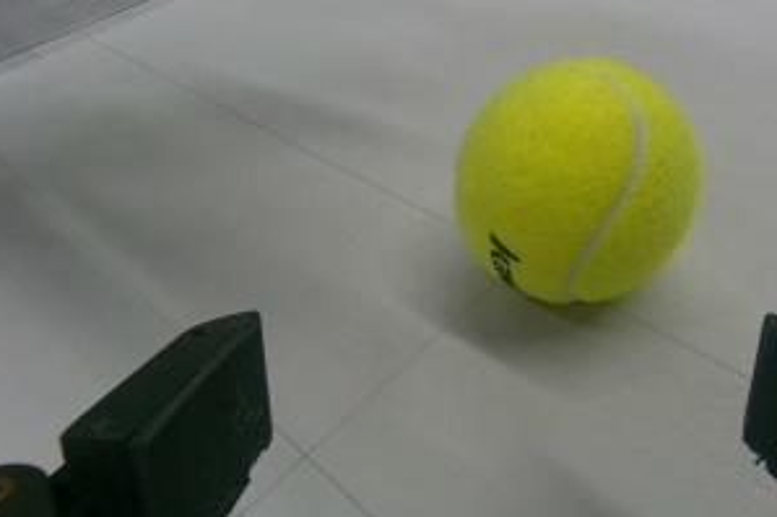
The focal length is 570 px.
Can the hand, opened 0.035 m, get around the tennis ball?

No.

